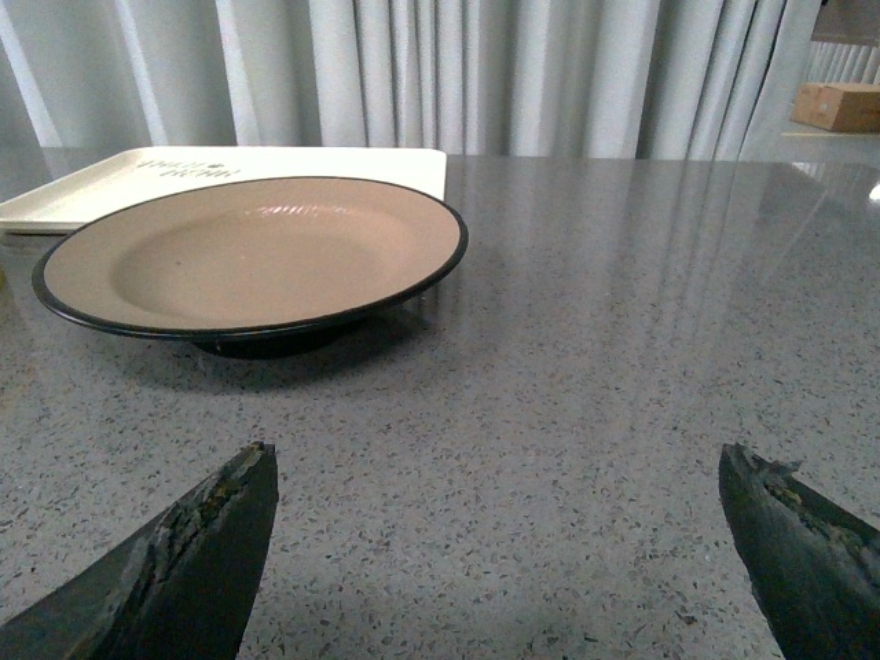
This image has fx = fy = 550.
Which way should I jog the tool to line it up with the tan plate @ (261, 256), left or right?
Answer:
left
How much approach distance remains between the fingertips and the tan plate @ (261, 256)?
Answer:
about 10.0 in
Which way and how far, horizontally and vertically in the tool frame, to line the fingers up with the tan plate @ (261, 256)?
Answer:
left by 4.9 in and down by 2.4 in
